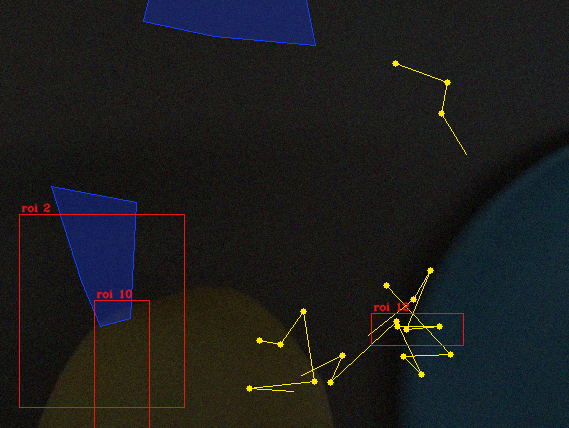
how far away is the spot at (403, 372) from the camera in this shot 27.3 centimetres
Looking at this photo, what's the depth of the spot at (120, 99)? 26.7 centimetres
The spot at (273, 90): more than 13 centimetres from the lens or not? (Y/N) Y
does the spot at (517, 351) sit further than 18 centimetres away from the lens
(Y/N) Y
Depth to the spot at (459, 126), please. 26.2 centimetres
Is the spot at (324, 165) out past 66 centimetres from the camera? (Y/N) N
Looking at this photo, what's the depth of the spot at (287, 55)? 26.2 centimetres
